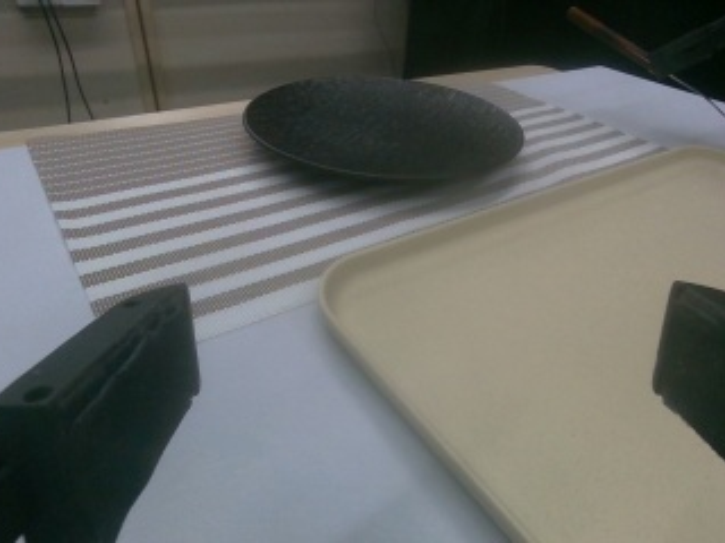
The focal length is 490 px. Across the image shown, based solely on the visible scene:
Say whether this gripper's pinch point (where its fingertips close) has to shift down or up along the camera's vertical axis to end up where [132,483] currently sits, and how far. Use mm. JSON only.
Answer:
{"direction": "down", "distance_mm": 23}

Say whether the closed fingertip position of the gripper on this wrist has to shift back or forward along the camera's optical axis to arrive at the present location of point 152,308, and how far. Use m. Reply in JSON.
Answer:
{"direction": "back", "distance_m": 0.033}

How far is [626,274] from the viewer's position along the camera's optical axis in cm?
26.1

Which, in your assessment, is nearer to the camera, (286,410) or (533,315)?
(286,410)

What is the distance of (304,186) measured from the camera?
32.4cm

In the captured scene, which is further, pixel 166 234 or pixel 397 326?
pixel 166 234

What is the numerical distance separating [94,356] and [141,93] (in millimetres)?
1527

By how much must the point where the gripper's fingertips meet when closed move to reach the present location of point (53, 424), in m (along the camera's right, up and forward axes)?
(-0.048, -0.010, -0.057)

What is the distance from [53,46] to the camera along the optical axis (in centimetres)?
120.5

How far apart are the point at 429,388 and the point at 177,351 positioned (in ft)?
0.41

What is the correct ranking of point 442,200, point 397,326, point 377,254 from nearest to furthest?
point 397,326 < point 377,254 < point 442,200

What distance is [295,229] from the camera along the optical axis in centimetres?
28.2

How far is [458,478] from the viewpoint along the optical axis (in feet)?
0.52

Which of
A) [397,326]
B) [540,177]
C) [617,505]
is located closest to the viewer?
[617,505]

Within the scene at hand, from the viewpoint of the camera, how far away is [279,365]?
0.20m

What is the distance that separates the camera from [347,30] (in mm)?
1652

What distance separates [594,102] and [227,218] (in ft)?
1.39

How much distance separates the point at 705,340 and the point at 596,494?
0.11 metres

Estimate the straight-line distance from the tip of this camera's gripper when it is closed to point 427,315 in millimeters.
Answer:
114

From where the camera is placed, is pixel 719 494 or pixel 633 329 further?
pixel 633 329

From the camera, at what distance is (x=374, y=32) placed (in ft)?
5.62

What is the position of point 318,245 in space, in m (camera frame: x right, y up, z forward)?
(-0.024, 0.014, 0.270)

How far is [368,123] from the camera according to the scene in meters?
0.40

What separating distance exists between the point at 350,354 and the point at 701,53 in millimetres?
383

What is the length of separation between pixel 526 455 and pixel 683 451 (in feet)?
0.19

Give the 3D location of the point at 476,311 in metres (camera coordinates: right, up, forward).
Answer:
(0.054, -0.019, 0.231)

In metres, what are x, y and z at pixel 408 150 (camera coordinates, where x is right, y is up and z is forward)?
(0.034, 0.090, 0.364)
